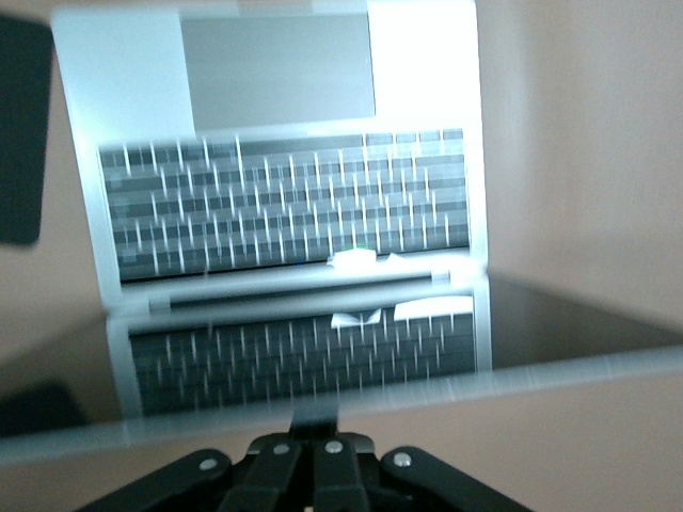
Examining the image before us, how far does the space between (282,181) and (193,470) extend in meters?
0.234

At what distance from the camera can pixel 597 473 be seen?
378 mm

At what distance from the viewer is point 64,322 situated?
1.010ft

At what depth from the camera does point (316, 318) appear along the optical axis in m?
0.309

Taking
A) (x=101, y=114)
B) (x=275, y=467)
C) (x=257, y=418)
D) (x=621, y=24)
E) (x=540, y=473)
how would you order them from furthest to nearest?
(x=540, y=473)
(x=621, y=24)
(x=101, y=114)
(x=257, y=418)
(x=275, y=467)

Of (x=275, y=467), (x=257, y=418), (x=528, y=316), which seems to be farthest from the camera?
(x=528, y=316)

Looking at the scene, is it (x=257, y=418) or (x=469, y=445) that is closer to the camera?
(x=257, y=418)

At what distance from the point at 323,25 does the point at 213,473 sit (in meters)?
0.302

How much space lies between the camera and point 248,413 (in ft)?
0.799

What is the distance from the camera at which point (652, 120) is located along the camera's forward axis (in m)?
0.344

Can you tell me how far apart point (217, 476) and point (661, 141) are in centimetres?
41.6

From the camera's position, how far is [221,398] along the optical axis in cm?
24.9

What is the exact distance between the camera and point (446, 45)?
314 mm

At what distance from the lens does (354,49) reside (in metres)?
0.306

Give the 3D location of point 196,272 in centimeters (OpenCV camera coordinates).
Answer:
(-11.1, 0.9, 31.1)

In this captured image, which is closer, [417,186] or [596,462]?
[417,186]

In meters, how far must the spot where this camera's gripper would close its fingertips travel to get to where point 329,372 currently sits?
0.101

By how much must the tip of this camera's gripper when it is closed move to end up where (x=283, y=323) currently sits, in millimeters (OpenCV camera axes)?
(-35, -15, 143)

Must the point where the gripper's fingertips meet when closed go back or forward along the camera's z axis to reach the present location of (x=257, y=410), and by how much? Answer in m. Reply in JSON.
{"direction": "forward", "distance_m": 0.080}

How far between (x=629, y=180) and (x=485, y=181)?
129 millimetres

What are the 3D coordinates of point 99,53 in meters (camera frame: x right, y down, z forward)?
(-0.171, -0.144, 0.285)

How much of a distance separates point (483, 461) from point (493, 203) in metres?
0.226

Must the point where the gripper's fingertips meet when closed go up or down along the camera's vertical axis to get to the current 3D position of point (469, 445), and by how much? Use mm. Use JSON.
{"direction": "down", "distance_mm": 99}

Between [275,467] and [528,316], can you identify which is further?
[528,316]

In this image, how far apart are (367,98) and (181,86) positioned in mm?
135

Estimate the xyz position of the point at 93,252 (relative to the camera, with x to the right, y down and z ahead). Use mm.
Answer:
(-187, -6, 305)

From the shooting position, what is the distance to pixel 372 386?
0.823ft
